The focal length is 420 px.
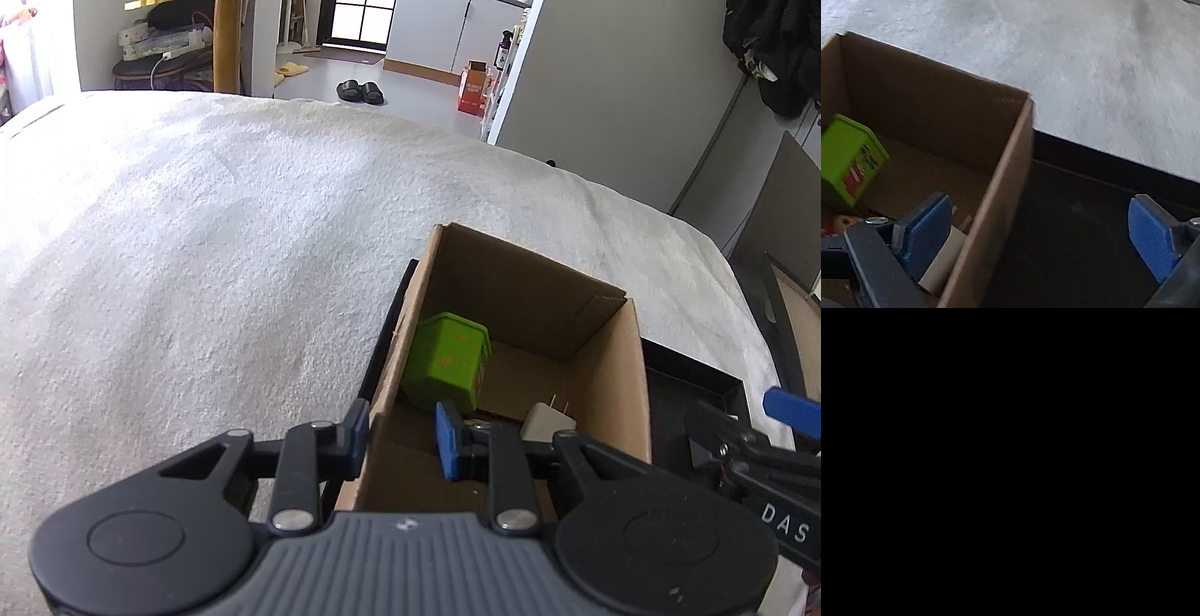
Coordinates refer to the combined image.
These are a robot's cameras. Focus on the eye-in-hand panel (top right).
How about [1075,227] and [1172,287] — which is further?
[1075,227]

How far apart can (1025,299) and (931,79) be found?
0.549ft

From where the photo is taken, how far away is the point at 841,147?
27.3 centimetres

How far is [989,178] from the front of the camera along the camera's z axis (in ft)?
1.097

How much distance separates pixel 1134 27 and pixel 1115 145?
0.236m

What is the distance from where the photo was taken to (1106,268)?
12.06 inches

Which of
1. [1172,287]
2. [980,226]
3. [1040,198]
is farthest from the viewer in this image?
[1040,198]

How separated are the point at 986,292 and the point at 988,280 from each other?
0.027m

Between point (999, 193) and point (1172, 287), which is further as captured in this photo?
point (999, 193)

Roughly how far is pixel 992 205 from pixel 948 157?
0.122 meters

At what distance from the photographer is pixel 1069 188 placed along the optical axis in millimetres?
350

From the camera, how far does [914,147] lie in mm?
339

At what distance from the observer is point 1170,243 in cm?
9.6

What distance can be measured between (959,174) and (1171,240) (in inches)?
9.83

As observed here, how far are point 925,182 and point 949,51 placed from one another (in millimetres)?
202

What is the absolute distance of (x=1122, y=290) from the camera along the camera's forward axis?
11.64 inches

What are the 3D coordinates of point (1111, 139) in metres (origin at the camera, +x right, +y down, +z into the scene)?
(0.099, -0.014, 0.405)

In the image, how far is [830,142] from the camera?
0.897ft

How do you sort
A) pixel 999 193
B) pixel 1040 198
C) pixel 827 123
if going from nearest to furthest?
pixel 999 193, pixel 827 123, pixel 1040 198

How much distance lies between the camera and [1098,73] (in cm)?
47.4

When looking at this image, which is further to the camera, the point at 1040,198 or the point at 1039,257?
the point at 1040,198

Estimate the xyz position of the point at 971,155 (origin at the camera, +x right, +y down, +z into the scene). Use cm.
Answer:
(-3.1, 0.1, 32.5)

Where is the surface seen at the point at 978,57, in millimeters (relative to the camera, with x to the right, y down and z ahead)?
(-37, -110, 467)
